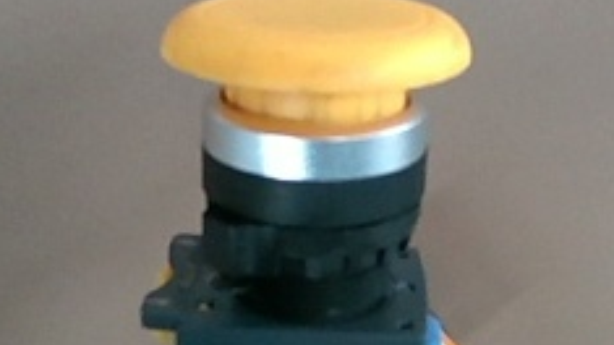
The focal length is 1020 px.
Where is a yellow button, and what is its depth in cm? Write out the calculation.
Location: (312, 58)
Edges: (177, 66), (469, 51)
Span in the image = √((469 - 177)² + (66 - 51)²) = 292 px
Real span ≈ 3.9 cm
Depth = focal length × real span / span in the image = 1020 × 3.9 / 292 = 13.6 cm
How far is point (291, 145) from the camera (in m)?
0.124
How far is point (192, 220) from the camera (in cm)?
47.8
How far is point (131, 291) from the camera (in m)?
0.482
